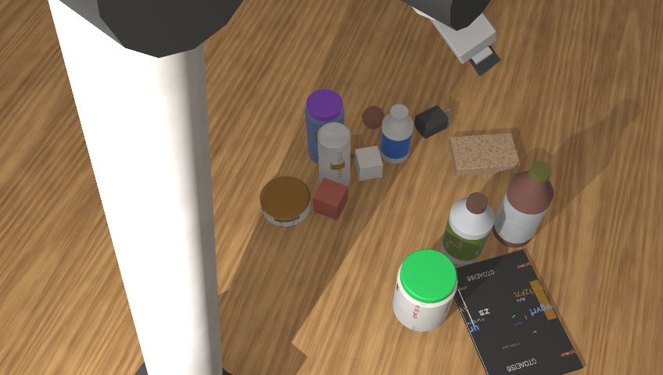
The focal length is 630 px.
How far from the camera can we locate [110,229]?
475 mm

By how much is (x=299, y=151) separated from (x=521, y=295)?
453mm

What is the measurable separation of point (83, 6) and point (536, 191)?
76.2 centimetres

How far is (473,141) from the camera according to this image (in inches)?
44.35

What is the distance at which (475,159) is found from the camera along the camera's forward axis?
1.10 meters

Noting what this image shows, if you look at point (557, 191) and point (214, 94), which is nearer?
point (557, 191)

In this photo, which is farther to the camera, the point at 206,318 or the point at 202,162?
the point at 206,318

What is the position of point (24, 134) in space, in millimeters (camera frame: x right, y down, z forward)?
(-571, -98, 1175)

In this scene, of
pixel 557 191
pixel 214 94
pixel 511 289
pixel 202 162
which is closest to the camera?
pixel 202 162

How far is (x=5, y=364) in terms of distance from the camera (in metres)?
0.94

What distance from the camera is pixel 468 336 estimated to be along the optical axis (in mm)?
956

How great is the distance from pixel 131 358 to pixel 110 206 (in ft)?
1.89

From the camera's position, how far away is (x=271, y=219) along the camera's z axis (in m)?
1.05

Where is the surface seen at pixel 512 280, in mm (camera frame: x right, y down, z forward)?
(285, 146, 995)

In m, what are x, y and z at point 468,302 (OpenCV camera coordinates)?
(0.212, 0.178, 0.975)

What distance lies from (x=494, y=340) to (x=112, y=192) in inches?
27.06

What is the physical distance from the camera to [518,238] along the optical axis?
1009 millimetres

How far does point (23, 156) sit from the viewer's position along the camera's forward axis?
1148 mm

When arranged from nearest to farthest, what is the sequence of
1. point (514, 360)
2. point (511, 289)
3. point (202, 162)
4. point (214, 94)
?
point (202, 162) < point (514, 360) < point (511, 289) < point (214, 94)

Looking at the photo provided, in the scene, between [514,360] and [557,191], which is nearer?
[514,360]

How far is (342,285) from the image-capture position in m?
1.00

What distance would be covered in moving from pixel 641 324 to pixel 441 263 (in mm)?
342

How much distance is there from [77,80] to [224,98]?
0.87 metres
